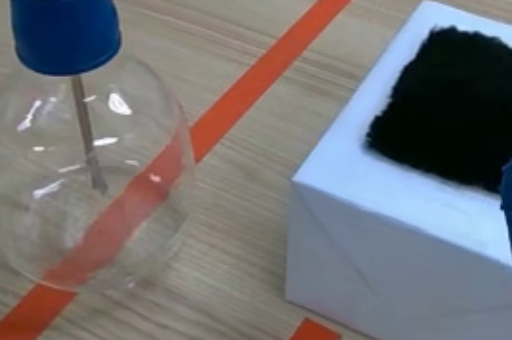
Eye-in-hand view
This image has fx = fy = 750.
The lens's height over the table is two hundred ninety millimetres.
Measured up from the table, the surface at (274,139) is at zero millimetres.
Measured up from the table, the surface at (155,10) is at zero millimetres.
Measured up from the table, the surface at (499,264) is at seventy-seven millimetres.
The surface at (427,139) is eighty-two millimetres above the table.
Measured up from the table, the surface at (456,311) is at forty-three millimetres.
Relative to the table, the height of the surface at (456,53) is eighty-six millimetres.
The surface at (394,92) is eighty-two millimetres above the table.
